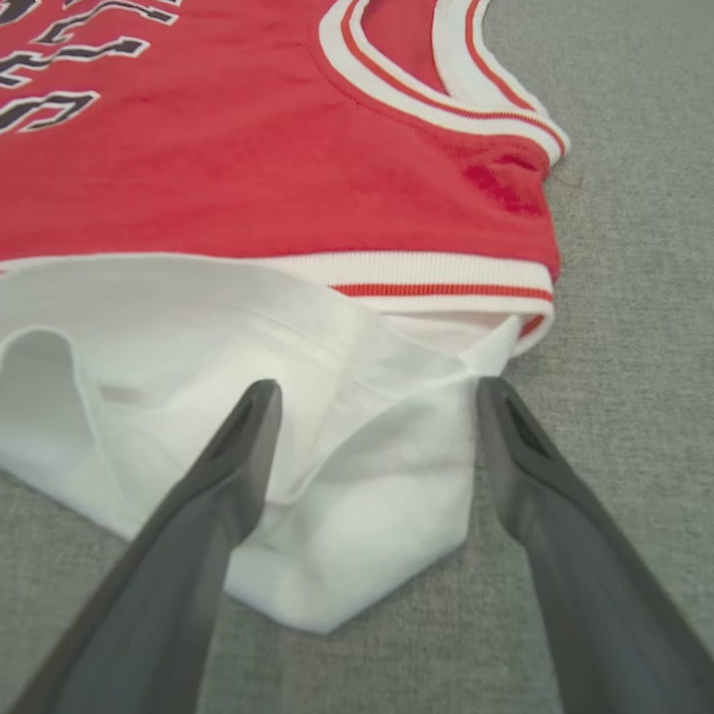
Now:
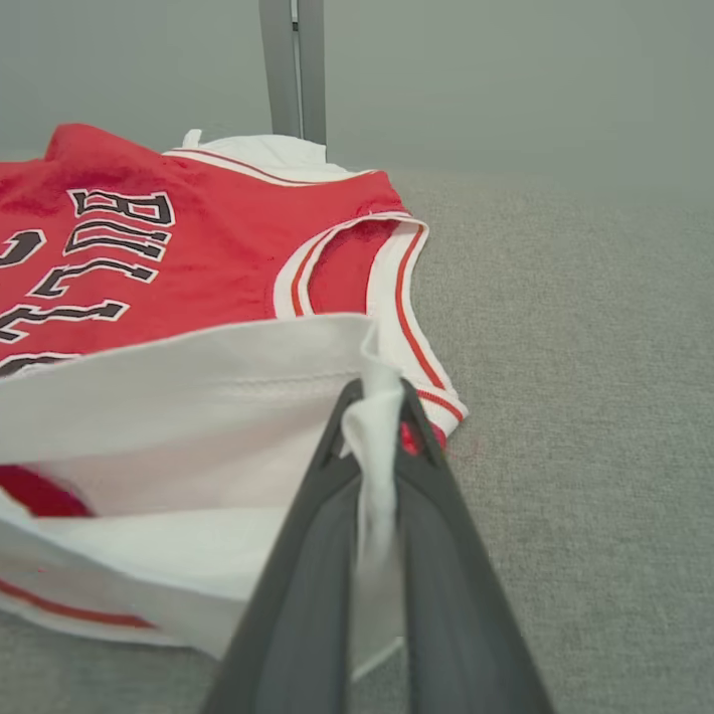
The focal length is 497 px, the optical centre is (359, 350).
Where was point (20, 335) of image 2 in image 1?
[22, 80]
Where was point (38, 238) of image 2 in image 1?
[33, 0]
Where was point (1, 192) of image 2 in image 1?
out of view
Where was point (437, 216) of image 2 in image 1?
out of view
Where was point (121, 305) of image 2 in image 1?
[140, 42]
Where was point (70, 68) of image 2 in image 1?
out of view
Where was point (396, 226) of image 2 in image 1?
out of view
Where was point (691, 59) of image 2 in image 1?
out of view
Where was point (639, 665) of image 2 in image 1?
out of view
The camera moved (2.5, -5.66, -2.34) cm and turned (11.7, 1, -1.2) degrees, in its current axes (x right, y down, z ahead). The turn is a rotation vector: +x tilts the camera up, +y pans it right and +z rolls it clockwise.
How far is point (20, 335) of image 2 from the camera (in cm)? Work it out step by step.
In image 1: (22, 80)
Lens distortion: too large to triangulate
Depth by eye ≈ 21.5 cm
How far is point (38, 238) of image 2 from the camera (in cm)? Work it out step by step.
In image 1: (33, 0)
Lens distortion: too large to triangulate
Depth by eye ≈ 27.3 cm
